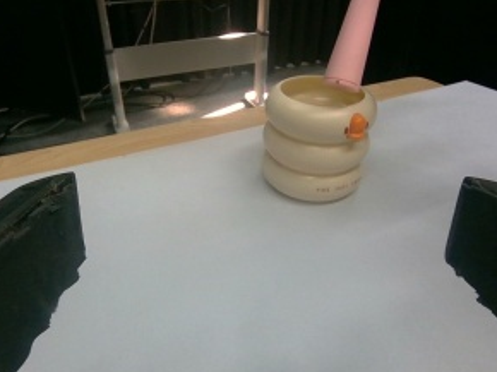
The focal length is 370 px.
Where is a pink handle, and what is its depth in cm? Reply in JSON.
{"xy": [357, 24], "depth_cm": 30.0}
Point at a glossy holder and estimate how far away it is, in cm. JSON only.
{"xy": [317, 141], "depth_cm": 31.9}
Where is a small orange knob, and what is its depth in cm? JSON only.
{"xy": [357, 126], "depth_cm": 30.6}
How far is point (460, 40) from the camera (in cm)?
110.4
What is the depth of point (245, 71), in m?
2.417
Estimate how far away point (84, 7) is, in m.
1.658
